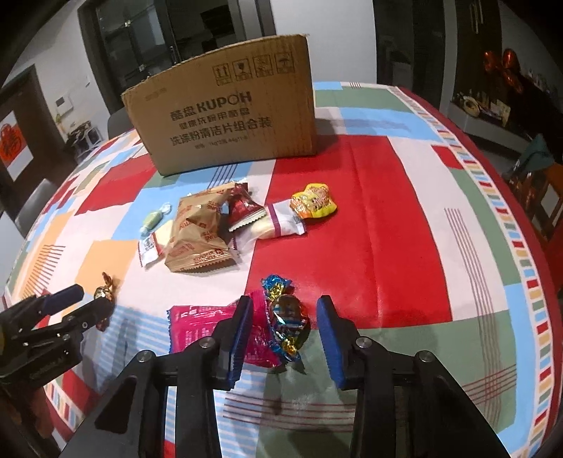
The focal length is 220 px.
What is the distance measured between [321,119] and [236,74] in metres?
0.199

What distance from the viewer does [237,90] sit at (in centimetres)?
18.2

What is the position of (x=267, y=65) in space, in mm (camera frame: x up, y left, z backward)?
(173, 16, -160)

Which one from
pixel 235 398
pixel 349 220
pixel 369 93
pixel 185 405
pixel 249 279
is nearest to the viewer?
pixel 185 405

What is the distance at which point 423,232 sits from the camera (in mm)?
166

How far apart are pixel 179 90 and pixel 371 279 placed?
268 mm

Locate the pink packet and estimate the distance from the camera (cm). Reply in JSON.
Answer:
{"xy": [204, 324], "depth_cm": 12.0}

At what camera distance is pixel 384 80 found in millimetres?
2363

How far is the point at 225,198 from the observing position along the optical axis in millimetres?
173

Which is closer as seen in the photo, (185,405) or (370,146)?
(185,405)

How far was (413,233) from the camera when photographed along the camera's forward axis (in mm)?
167

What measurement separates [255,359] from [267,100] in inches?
9.13

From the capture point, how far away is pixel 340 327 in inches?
3.47

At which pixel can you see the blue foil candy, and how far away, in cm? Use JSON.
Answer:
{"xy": [289, 317], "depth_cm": 12.5}

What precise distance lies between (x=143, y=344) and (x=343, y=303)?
6.50 inches

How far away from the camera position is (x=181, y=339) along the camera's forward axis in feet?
0.381

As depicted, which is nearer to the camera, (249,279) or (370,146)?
(249,279)

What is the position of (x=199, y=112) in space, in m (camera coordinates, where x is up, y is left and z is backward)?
(0.149, 0.098, -0.203)

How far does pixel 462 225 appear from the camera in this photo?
0.531 feet
